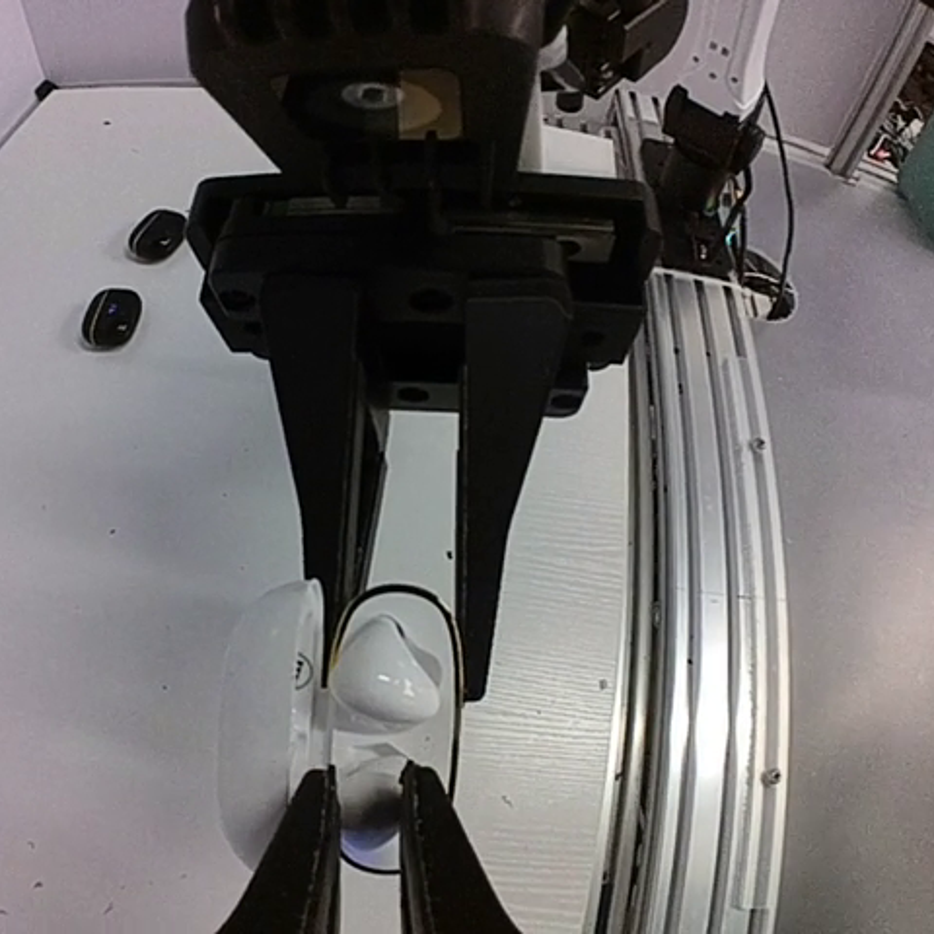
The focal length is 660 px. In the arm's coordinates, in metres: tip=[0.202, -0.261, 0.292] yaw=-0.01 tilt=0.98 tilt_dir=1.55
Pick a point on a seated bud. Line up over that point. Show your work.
Seated bud: at (390, 670)
Where the gripper would land: (372, 798)
Error right in the image ~ 0.003 m
Error up in the image ~ 0.021 m
Image right, in the arm's axes = (cos(yaw), sin(yaw)) = (cos(-0.01), sin(-0.01)) = (1.000, -0.010)
Image up, in the arm's axes = (-sin(yaw), cos(yaw)) = (0.010, 1.000)
Move = error right * image right + error up * image up = 0.003 * (1.000, -0.010) + 0.021 * (0.010, 1.000) = (0.003, 0.021) m
New position = tip + move = (0.202, -0.261) + (0.003, 0.021) = (0.205, -0.240) m
Length of the move = sqrt(0.003**2 + 0.021**2) = 0.021 m
Lined up before the move (within 0.02 m)? 0.021 >= 0.02, so no
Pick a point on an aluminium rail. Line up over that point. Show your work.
Aluminium rail: at (705, 643)
Where the gripper would land: (372, 798)
Error right in the image ~ 0.218 m
Error up in the image ~ 0.089 m
Image right, in the arm's axes = (cos(yaw), sin(yaw)) = (cos(-0.01), sin(-0.01)) = (1.000, -0.010)
Image up, in the arm's axes = (-sin(yaw), cos(yaw)) = (0.010, 1.000)
Move = error right * image right + error up * image up = 0.218 * (1.000, -0.010) + 0.089 * (0.010, 1.000) = (0.219, 0.087) m
New position = tip + move = (0.202, -0.261) + (0.219, 0.087) = (0.421, -0.174) m
Length of the move = sqrt(0.219**2 + 0.087**2) = 0.236 m
Lined up before the move (within 0.02 m)? 0.236 >= 0.02, so no
